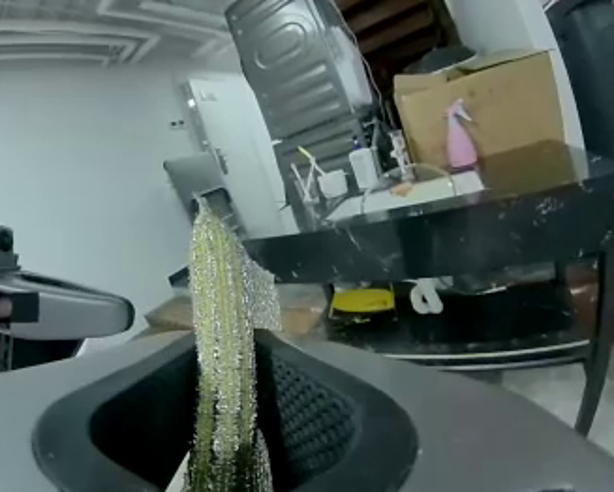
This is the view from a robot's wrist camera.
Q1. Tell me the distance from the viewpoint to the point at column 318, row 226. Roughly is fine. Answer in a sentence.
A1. Relative to the camera, the point at column 318, row 226 sits at a depth of 0.8 m.

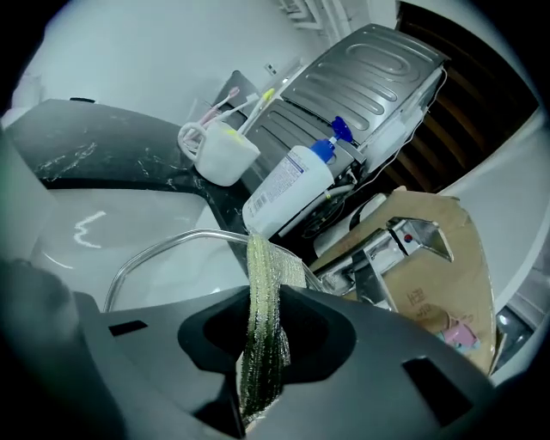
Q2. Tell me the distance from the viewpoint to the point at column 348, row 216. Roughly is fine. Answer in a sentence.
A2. Relative to the camera, the point at column 348, row 216 sits at a depth of 1.1 m.

